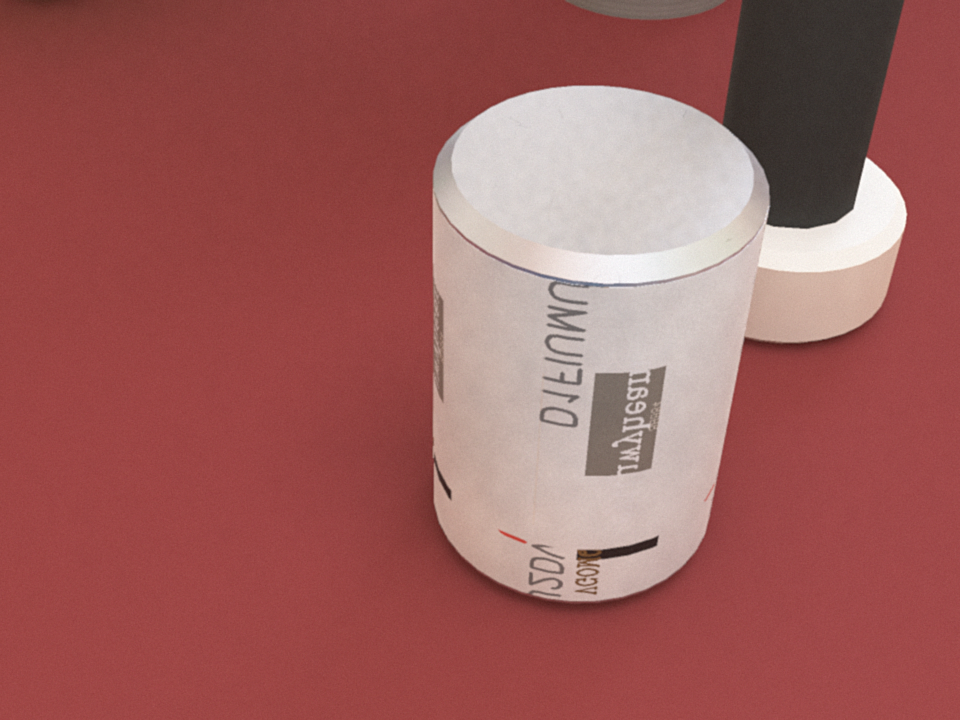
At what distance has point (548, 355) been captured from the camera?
0.964 ft

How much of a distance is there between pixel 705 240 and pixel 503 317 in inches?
1.77

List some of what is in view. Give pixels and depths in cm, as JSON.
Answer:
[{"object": "can", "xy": [587, 335], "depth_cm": 28.8}]

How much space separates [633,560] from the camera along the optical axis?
339mm

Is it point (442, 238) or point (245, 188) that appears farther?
point (245, 188)

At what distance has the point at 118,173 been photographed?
490 mm

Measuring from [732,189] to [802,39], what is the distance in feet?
0.321

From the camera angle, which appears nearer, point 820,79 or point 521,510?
point 521,510

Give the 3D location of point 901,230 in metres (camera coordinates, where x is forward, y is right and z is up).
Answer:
(0.421, 0.128, 0.039)

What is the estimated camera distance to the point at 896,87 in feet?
1.788

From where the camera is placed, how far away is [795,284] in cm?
40.8

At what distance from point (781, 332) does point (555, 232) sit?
157 mm

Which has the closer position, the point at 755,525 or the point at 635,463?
the point at 635,463

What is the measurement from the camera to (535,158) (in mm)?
305

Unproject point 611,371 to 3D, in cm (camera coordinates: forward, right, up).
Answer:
(29.4, 2.8, -0.2)

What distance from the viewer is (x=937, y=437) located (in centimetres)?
39.9

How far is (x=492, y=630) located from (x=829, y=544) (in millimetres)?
94

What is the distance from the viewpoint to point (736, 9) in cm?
59.1
